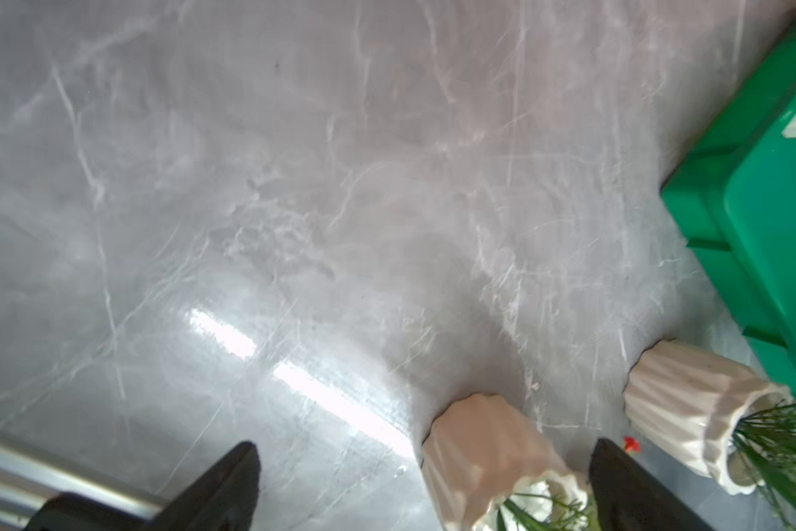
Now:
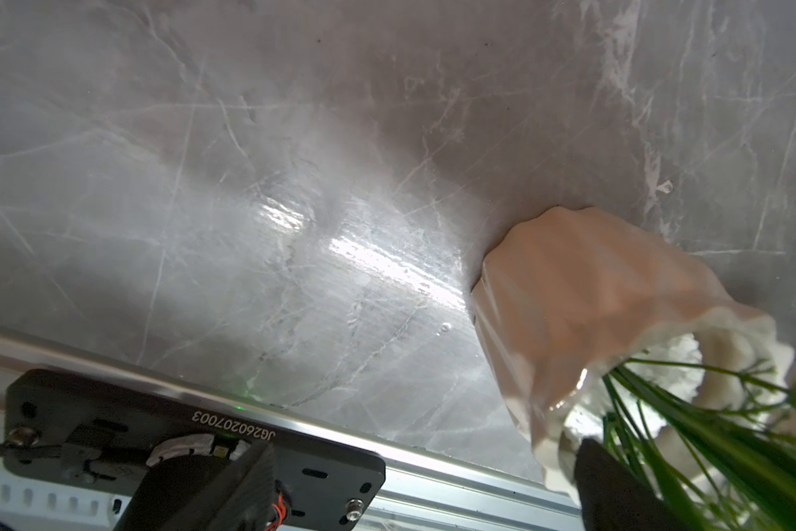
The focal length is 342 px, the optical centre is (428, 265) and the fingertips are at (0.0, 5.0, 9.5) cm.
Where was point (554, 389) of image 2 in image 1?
[475, 515]
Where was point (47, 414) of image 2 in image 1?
out of view
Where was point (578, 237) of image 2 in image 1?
[487, 415]
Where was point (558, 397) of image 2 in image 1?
[479, 519]
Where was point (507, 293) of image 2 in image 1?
[448, 447]
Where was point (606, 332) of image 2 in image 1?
[501, 479]
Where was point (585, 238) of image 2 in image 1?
[490, 416]
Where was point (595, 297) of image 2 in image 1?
[496, 456]
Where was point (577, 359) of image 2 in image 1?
[486, 496]
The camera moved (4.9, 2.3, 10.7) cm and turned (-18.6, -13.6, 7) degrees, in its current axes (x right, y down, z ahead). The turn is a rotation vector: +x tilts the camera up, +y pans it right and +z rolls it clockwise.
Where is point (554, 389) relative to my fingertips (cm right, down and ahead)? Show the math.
In image 1: (475, 515)
Lens distortion: small, but non-square pixels can throw off triangulation
Depth ≈ 10.3 cm
Right of the camera ≈ 3.8 cm
Down from the camera ≈ 3.5 cm
Offset = (right, down, depth) − fingertips = (3.8, 3.5, 10.3) − (0.0, 5.0, 9.5) = (3.8, -1.5, 0.8) cm
If I closed now, would that point be between the fingertips? maybe
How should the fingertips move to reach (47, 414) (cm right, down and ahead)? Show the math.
In image 1: out of view, so can't triangulate
Depth ≈ 17.1 cm
Right of the camera ≈ -19.1 cm
Down from the camera ≈ 7.0 cm
Offset = (right, down, depth) − fingertips = (-19.1, 7.0, 17.1) − (0.0, 5.0, 9.5) = (-19.1, 2.0, 7.6) cm
If I closed now, would that point be between the fingertips? no
